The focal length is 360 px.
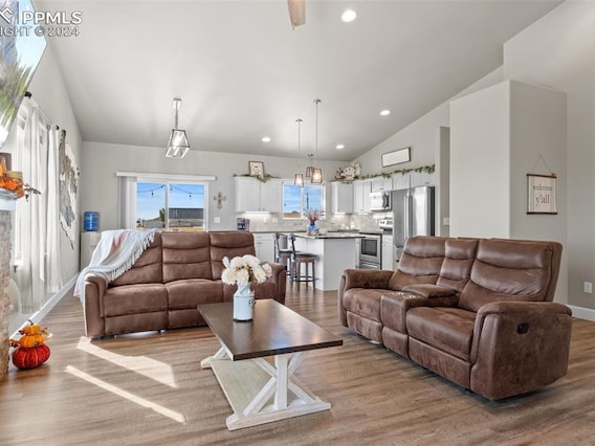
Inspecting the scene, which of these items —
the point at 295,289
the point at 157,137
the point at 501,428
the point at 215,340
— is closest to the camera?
the point at 501,428

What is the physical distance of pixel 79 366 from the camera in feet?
9.18

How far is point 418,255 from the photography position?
3864mm

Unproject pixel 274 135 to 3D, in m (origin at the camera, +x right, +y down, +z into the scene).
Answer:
(-0.49, -1.89, 7.85)

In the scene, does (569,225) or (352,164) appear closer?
(569,225)

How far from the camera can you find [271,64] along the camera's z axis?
537 cm

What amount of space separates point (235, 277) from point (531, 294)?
2.21 m

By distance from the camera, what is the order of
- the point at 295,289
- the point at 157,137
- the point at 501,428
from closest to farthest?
the point at 501,428 < the point at 295,289 < the point at 157,137

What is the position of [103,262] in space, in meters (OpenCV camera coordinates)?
(-2.15, 0.43, 3.95)

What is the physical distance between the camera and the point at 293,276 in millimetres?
6466

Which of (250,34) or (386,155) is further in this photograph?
(386,155)

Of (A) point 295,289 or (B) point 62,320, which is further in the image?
(A) point 295,289

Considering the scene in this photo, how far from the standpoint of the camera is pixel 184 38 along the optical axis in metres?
4.61

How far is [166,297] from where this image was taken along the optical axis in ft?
12.1

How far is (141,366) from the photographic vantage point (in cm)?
282

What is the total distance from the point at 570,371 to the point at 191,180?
7.29 m

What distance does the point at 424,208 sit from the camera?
21.9ft

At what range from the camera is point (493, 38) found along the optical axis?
17.5ft

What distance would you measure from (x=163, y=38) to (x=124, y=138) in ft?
11.4

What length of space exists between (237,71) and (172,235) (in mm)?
2732

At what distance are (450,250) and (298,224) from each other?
591 cm

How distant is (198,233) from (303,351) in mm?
2779

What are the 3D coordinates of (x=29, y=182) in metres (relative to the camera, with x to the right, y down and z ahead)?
(-2.65, -0.40, 3.51)
